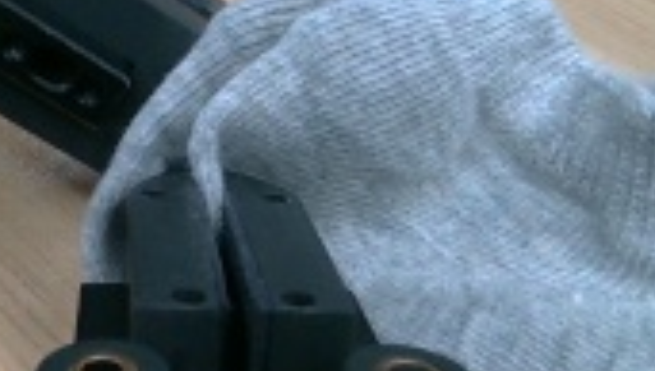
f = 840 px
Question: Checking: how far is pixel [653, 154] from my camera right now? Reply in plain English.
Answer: Pixel [653, 154] appears at a camera distance of 0.092 meters.

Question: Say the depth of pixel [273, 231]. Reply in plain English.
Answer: Relative to the camera, pixel [273, 231] sits at a depth of 0.083 meters.

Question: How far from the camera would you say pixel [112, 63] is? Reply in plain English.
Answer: From the lens, pixel [112, 63] is about 0.094 meters away.

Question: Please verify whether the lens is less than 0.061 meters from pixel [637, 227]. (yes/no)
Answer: no

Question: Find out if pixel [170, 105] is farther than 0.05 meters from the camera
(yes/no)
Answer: yes

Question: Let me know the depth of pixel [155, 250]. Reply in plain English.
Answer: The image puts pixel [155, 250] at a depth of 0.079 meters.

